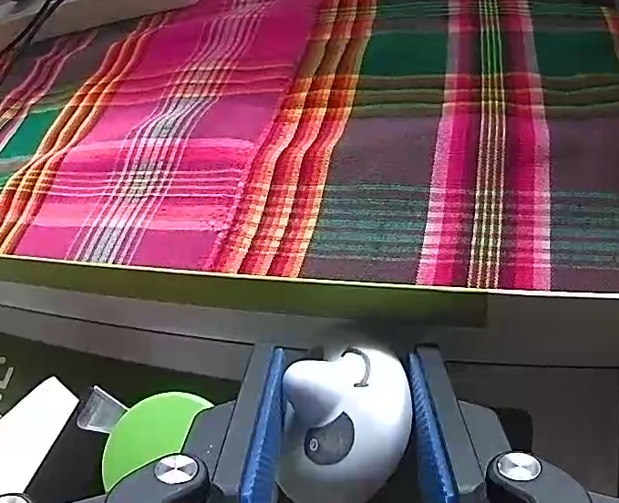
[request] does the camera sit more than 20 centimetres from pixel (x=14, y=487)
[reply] no
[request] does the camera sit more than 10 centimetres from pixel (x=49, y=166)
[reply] yes
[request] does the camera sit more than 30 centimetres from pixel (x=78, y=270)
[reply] no
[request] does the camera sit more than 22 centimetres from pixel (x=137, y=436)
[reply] no
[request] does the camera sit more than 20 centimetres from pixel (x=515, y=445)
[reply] no
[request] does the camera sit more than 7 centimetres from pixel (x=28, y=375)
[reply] yes
